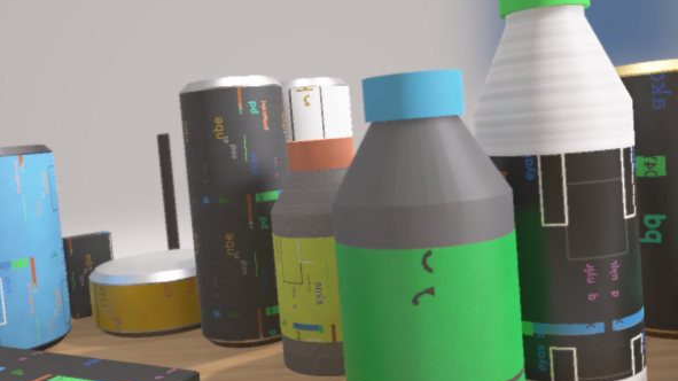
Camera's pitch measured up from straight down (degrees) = 85°
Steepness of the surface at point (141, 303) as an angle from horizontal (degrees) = 90°
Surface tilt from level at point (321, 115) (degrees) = 90°
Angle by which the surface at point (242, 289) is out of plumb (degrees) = 0°
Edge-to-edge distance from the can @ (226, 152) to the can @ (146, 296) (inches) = 0.2 inches
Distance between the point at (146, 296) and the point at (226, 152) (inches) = 3.9 inches
